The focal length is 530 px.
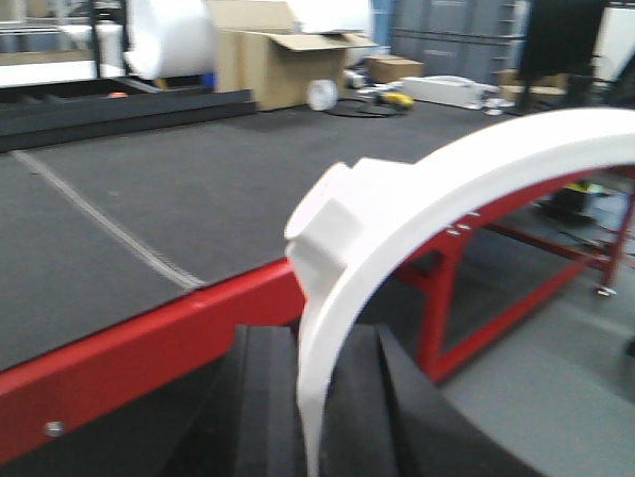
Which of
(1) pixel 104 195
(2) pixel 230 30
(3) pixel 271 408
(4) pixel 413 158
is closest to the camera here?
(3) pixel 271 408

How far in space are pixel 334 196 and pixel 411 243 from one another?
1.8 cm

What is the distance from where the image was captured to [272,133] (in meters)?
1.563

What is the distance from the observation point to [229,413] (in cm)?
8.8

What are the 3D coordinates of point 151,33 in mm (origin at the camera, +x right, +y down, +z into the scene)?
(-638, -788, 1993)

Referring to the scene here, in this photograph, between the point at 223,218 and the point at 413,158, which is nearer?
the point at 223,218

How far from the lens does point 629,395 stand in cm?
172.6

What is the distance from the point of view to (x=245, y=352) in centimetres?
10.4

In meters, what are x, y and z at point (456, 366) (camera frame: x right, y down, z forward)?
(0.475, 0.438, 1.830)

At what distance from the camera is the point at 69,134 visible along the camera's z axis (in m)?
1.403

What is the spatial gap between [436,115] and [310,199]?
1.854m

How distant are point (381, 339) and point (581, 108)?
1.654m

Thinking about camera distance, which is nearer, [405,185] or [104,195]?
[405,185]

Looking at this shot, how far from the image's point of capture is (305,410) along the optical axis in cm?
9.6

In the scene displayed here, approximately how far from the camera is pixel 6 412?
57.1cm

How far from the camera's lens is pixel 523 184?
0.319ft

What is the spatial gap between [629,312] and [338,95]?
4.773 ft

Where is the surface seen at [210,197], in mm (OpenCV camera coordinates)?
(-222, -85, 1077)

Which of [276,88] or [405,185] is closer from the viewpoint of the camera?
[405,185]

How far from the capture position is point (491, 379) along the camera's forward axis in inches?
70.09

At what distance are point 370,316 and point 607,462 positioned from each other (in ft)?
2.912

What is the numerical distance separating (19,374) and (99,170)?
72.2 centimetres

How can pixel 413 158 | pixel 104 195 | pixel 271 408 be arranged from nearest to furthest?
pixel 271 408 → pixel 104 195 → pixel 413 158
